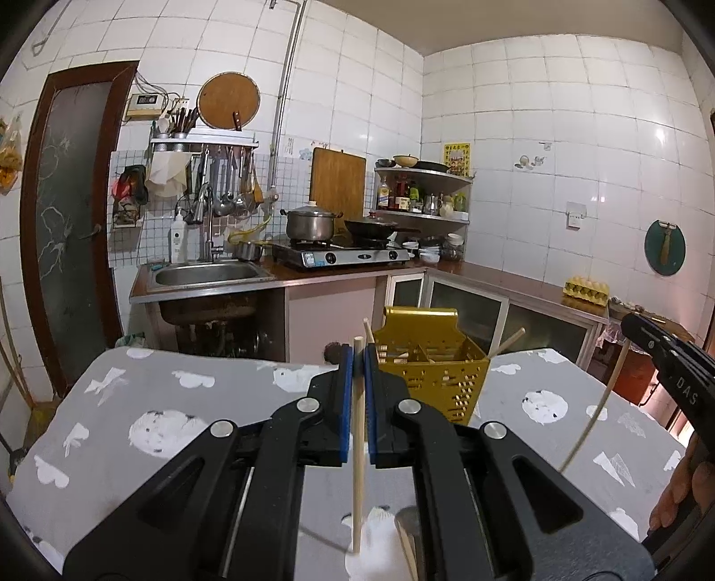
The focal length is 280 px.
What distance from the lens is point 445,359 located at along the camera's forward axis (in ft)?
1.25

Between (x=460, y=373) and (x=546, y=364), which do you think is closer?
(x=460, y=373)

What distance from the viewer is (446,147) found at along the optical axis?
2.01m

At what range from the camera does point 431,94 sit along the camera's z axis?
200.6 centimetres

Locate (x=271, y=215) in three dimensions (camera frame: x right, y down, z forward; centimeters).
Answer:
(-49.0, -39.7, 149.2)

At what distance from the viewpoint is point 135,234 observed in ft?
3.45

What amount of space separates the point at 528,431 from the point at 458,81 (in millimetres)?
2519

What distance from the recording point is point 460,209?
76.21 inches

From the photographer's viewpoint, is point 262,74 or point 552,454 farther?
point 262,74

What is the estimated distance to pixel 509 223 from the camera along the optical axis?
5.634ft

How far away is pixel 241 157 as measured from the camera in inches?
50.66

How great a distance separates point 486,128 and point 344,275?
5.356 ft

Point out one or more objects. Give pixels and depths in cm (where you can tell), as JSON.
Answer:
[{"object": "sink", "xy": [203, 274], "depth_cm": 109.5}, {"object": "table", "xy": [187, 403], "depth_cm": 32.6}, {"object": "yellow perforated utensil holder", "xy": [434, 375], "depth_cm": 30.2}, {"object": "pot", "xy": [311, 224], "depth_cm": 129.3}, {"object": "wooden chopstick", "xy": [358, 450]}]

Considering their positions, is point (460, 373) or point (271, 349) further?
point (271, 349)

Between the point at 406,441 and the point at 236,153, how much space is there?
1.55m

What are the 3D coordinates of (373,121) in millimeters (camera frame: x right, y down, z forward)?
(124, -1228, 1819)

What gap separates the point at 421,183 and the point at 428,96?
3.096ft

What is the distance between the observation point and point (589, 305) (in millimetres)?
1055
